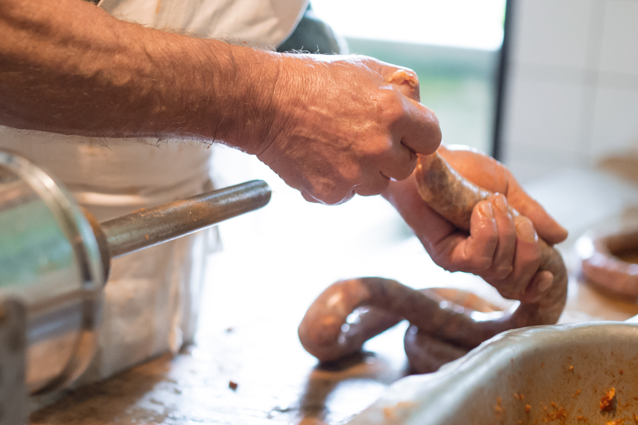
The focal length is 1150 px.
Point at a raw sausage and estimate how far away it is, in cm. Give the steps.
Pixel: (424, 304)
Edges: (300, 335), (547, 243)
Size in pixels = √((547 − 300)² + (335 − 243)²) = 264 px
Actual size ≈ 17.0 cm
Distance from the camera = focal length × actual size ÷ size in pixels = 1150 × 17.0 ÷ 264 = 74.1 cm
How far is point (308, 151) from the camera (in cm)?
66.2
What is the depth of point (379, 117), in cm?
65.0
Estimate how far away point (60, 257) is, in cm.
47.1
